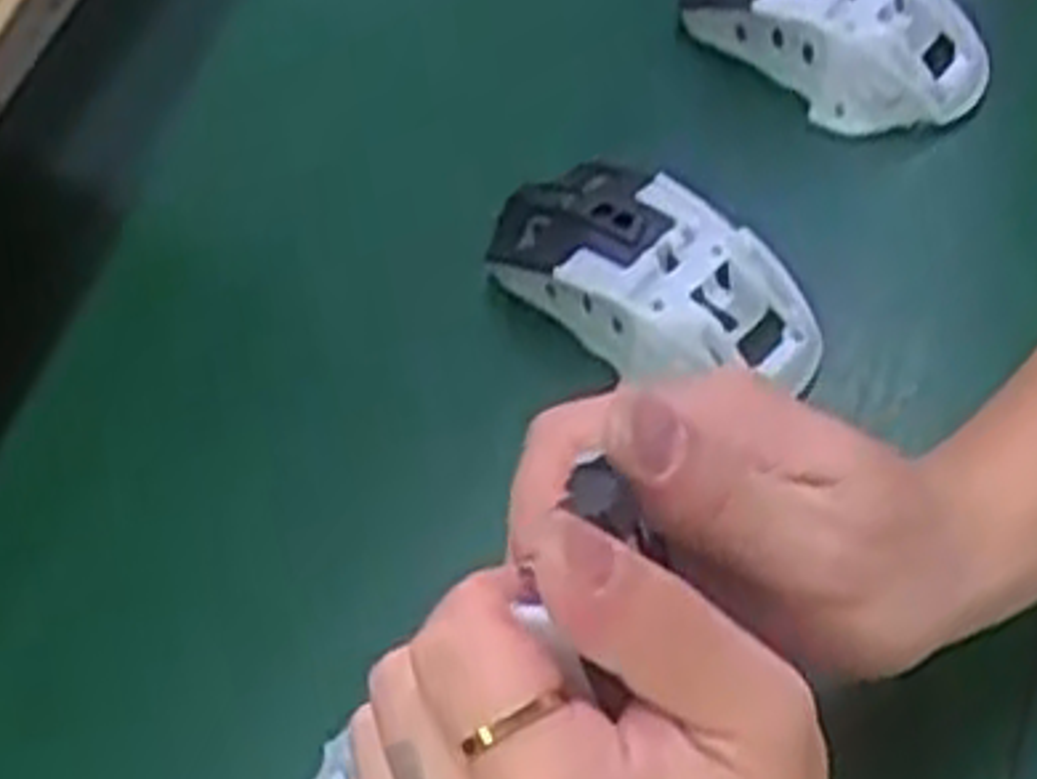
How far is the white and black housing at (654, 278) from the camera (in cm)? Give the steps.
Endpoints: (519, 187), (810, 388)
Actual size ~ 11.4 cm
Size in the image = sqrt((810 - 519)**2 + (388 - 187)**2) = 354 px
Focal length ~ 1680 px
Depth = focal length * actual size / size in the image = 1680 * 11.4 / 354 = 54.1 cm
